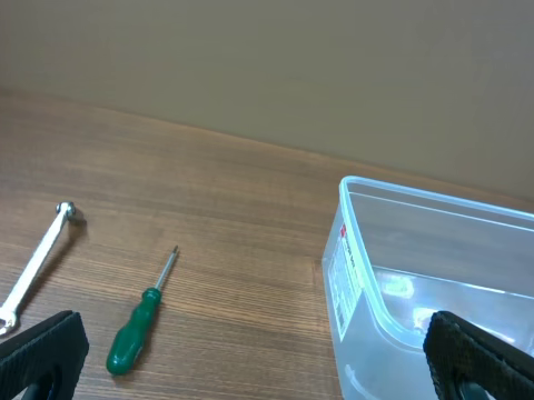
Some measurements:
A puck slides from the container at 429,251 horizontally toward the left border of the image. Will it go over the image's central vertical line? -> Yes.
If the camera turned away from the container at 429,251 by mistake, from which edge of the view would the container at 429,251 leave, left or right? -> Right.
